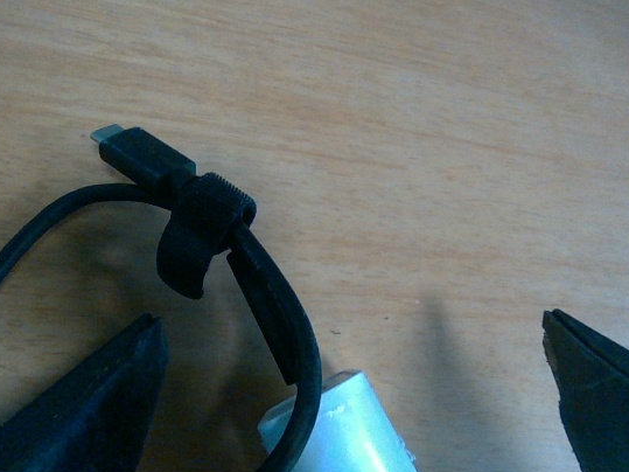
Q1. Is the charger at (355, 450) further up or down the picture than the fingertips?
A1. down

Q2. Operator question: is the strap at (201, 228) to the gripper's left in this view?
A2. yep

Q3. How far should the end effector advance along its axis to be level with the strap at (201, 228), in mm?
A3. roughly 9 mm

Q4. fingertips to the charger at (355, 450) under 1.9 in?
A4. yep

